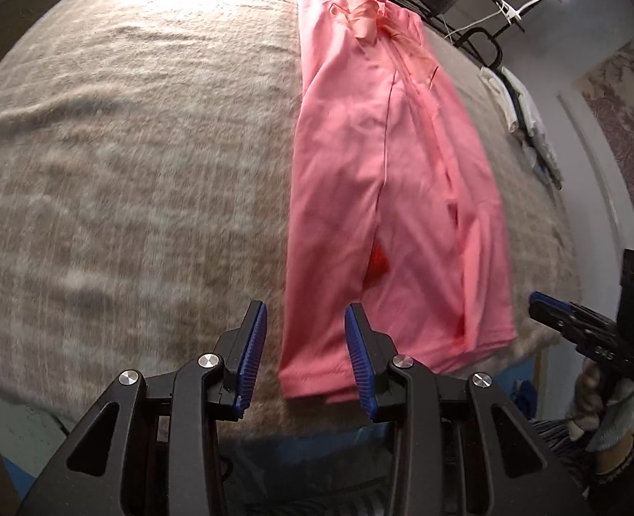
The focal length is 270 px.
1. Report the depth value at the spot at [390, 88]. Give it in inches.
Approximately 8.2 in
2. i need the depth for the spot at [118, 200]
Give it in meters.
Approximately 0.116 m
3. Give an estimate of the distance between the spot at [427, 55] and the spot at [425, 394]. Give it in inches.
Approximately 14.4 in
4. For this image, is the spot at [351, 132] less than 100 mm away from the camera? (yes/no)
No
